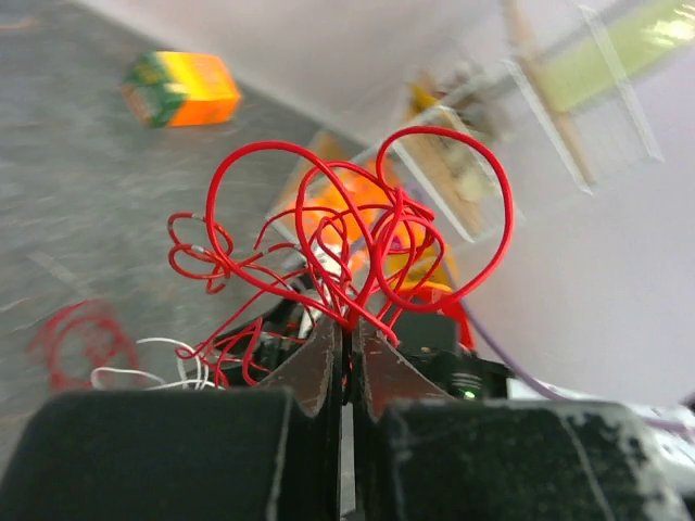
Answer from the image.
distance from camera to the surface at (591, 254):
81.4 cm
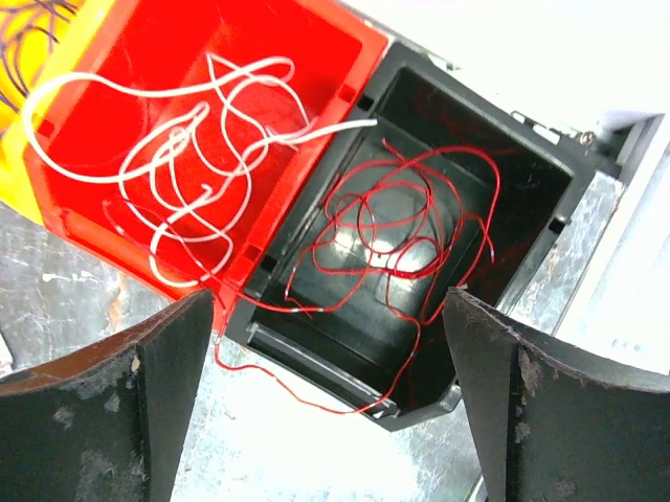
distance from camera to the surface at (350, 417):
27.8 cm
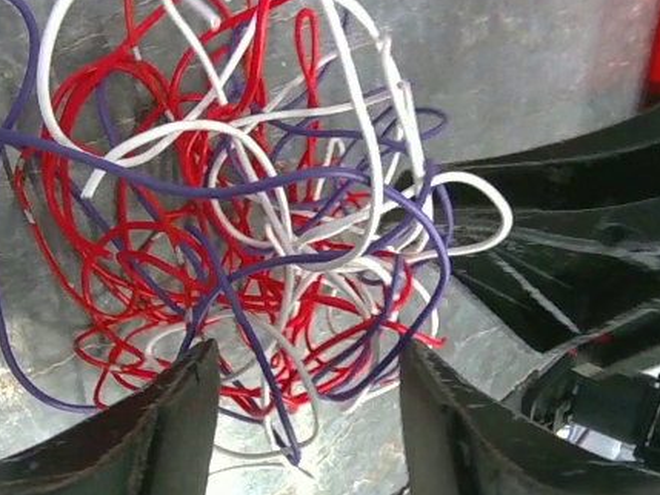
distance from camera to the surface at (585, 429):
52.7 cm
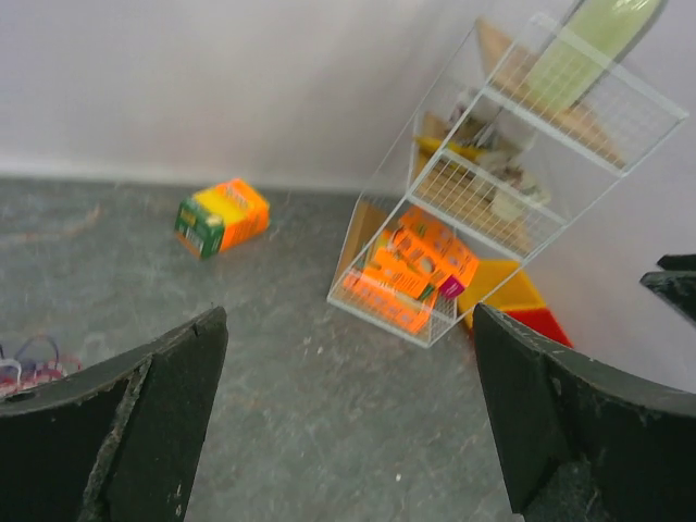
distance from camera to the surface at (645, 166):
75.9 cm
